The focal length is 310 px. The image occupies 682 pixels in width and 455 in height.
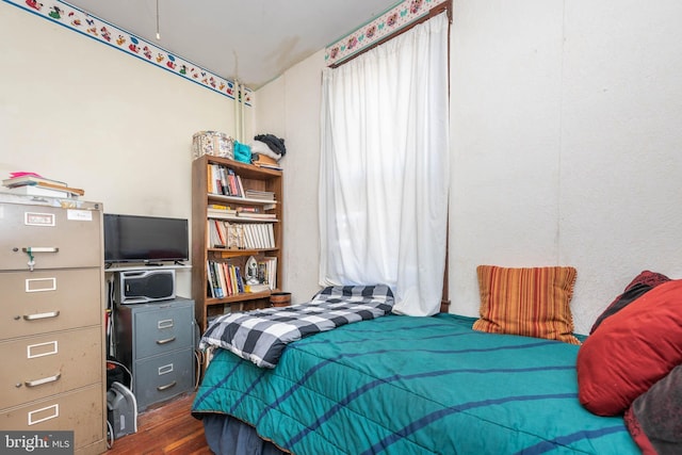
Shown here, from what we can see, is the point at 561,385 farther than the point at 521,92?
No

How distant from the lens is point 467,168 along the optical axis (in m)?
1.77

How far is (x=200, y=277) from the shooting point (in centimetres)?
242

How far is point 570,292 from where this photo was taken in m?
1.41

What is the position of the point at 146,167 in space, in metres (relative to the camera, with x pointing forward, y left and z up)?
(2.40, 1.53, 0.47)

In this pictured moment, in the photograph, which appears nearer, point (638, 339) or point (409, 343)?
point (638, 339)

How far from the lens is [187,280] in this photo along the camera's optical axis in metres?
2.60

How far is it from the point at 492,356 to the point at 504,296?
495 mm

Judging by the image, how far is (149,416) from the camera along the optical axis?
1897 millimetres

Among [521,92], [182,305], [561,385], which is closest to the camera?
[561,385]

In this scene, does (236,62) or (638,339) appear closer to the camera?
(638,339)

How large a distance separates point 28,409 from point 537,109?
278 cm

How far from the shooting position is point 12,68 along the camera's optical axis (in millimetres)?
1847

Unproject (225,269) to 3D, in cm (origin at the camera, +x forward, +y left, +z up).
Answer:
(252, 95, -34)

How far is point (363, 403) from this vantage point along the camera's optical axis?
100cm

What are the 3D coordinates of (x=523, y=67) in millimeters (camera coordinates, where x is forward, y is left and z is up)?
(1580, -944, 826)

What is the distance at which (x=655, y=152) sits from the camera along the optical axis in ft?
4.08

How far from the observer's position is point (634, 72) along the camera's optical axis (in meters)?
1.29

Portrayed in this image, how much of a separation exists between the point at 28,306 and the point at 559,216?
2.51 meters

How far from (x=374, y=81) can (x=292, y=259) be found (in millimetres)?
1612

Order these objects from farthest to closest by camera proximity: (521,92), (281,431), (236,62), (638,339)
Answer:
(236,62), (521,92), (281,431), (638,339)

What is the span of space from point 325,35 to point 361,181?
3.95 feet

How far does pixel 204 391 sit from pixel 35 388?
73cm
